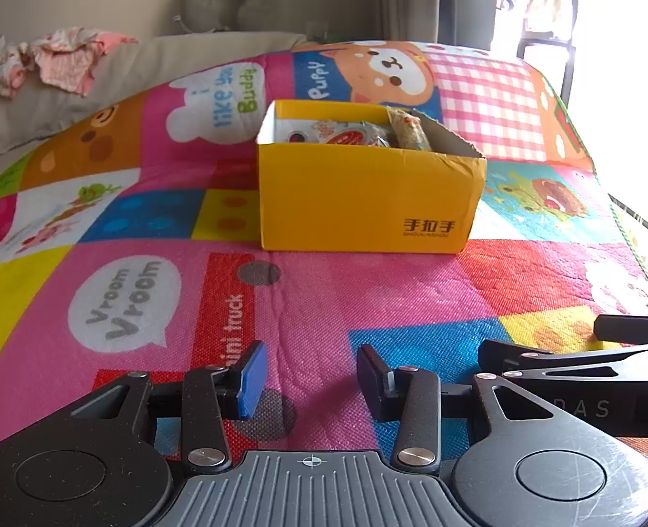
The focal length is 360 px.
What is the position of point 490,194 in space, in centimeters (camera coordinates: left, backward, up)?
(-19.7, -38.9, 8.1)

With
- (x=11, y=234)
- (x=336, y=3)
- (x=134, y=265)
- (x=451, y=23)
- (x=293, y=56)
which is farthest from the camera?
(x=336, y=3)

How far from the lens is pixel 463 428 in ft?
0.449

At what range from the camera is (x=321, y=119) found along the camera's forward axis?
37.6cm

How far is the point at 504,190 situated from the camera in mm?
402

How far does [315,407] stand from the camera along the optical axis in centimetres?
14.8

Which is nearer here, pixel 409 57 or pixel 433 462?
pixel 433 462

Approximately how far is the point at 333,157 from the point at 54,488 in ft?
0.688

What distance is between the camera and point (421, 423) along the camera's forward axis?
0.072 m

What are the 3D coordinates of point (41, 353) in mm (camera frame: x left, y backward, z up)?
(148, -141, -47)

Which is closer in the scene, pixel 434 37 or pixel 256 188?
pixel 256 188

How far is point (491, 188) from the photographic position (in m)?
0.400

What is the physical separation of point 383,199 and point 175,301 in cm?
14.5

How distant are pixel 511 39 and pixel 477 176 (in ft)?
10.172

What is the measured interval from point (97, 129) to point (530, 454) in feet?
1.674

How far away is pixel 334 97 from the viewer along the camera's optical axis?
0.421 metres

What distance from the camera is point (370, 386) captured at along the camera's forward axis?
0.392 feet
